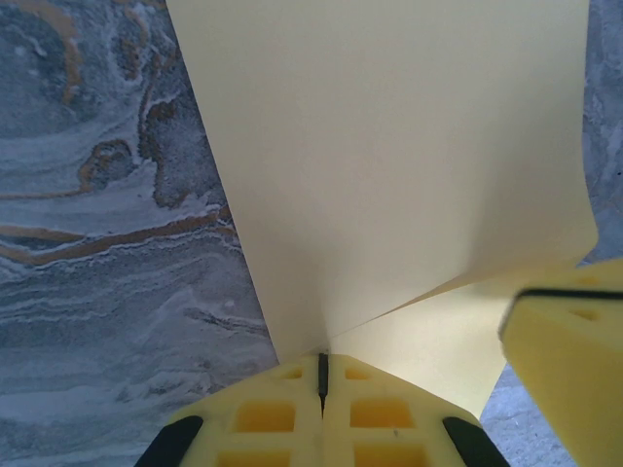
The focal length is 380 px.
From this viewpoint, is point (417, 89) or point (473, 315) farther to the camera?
point (473, 315)

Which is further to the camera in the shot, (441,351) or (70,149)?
(441,351)

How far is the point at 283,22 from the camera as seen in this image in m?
0.07

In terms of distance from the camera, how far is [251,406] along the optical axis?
0.07 meters

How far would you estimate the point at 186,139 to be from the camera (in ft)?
0.22

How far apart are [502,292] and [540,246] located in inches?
0.68

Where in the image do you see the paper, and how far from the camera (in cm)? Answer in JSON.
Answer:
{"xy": [389, 175], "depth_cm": 8.5}

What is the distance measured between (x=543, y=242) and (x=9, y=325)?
128mm

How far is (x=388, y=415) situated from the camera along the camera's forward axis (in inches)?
2.82

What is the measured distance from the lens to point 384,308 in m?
0.10

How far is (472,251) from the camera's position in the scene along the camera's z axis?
0.10 meters

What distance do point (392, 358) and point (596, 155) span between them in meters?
0.08

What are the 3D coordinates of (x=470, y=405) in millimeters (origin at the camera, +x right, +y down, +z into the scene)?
(49, 54, 120)

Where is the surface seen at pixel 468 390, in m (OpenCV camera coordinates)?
(0.047, 0.049, 0.117)

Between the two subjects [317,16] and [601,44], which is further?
[601,44]

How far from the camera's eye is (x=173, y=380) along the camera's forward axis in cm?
8.1

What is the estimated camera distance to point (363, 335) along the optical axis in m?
0.10

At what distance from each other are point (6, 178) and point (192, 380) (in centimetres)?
5.2
